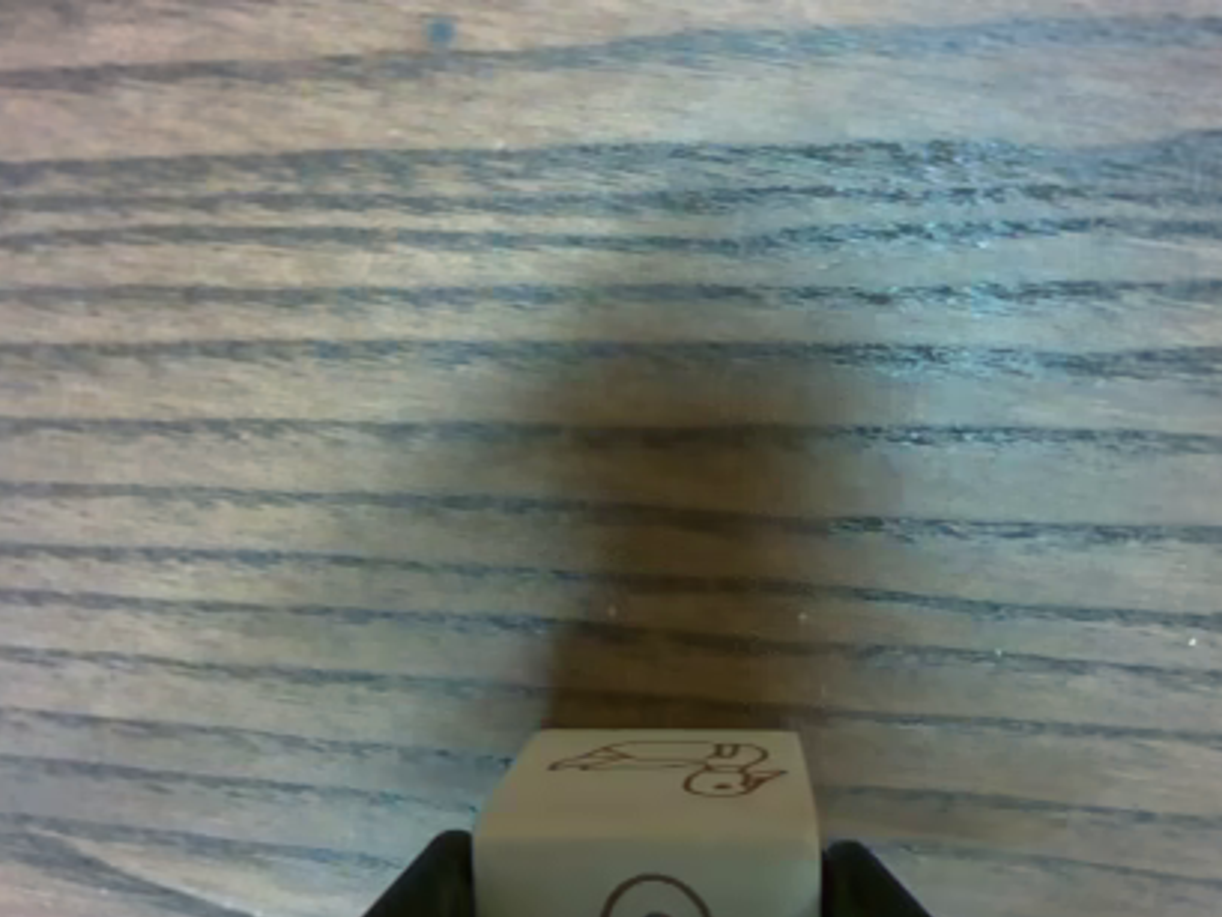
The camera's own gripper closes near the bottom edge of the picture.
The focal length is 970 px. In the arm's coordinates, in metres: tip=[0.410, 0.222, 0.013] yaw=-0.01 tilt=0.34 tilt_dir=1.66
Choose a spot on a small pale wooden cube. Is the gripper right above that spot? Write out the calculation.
Small pale wooden cube: at (646, 855)
Where the gripper would land: (673, 889)
Gap right in the image ~ -0.002 m
Gap up in the image ~ 0.009 m
Image right, in the arm's axes = (cos(yaw), sin(yaw)) = (cos(-0.01), sin(-0.01)) = (1.000, -0.010)
Image up, in the arm's axes = (-sin(yaw), cos(yaw)) = (0.010, 1.000)
Move = gap right * image right + gap up * image up = -0.002 * (1.000, -0.010) + 0.009 * (0.010, 1.000) = (-0.002, 0.009) m
New position = tip + move = (0.410, 0.222) + (-0.002, 0.009) = (0.408, 0.231) m
Length of the move = sqrt((-0.002)**2 + 0.009**2) = 0.009 m
Lined up (within 0.02 m)? 0.009 < 0.02, so yes
